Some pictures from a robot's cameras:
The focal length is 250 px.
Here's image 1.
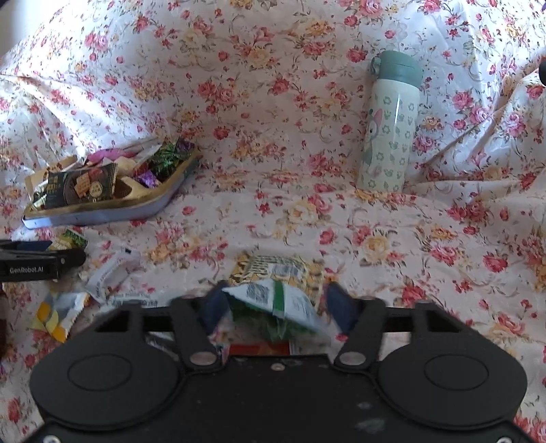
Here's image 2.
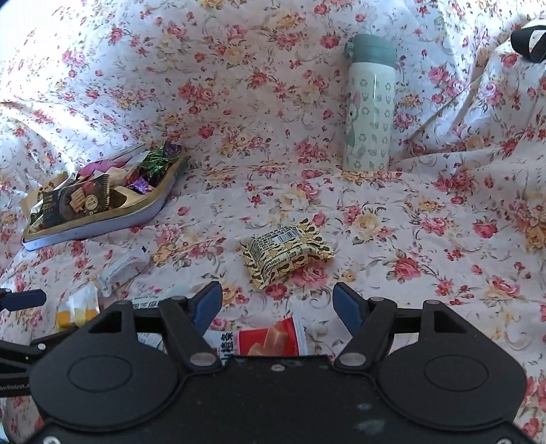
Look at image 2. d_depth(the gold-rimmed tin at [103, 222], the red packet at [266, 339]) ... 104 mm
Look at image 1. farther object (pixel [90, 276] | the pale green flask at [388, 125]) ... The pale green flask at [388, 125]
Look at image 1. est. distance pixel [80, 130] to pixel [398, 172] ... 560 mm
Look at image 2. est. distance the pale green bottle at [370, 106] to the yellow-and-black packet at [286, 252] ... 212 mm
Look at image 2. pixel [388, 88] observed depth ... 260 mm
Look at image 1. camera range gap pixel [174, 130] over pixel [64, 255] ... 205 mm
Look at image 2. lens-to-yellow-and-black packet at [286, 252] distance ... 193 mm
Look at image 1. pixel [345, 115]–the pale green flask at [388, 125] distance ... 93 mm
